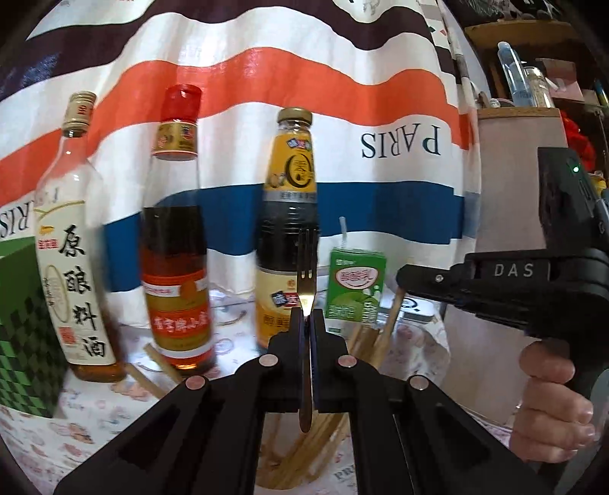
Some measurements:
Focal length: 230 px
The metal fork at column 307, row 236 reaches the green drink carton at column 356, row 279 after moving, by the camera's directions, 5.6 cm right, 4.3 cm down and 6.2 cm forward.
The vertical direction in the picture that takes the striped cloth at column 373, row 67 to the green drink carton at column 356, row 279 is down.
